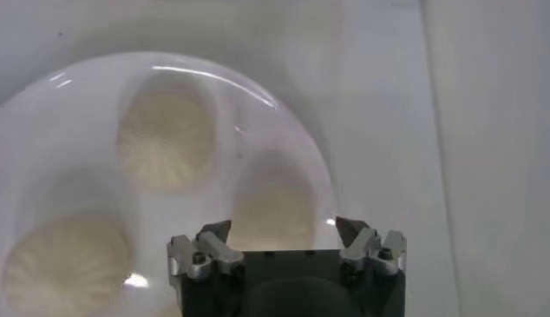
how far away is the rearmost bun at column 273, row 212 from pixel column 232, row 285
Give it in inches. Roughly 5.4 inches
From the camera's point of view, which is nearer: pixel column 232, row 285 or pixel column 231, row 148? Pixel column 232, row 285
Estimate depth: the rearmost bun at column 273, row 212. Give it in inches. Roughly 10.9 inches
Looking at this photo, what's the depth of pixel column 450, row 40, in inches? Roughly 13.9 inches
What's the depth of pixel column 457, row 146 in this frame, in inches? Roughly 13.4 inches
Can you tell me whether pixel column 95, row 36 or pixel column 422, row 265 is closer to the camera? Pixel column 95, row 36
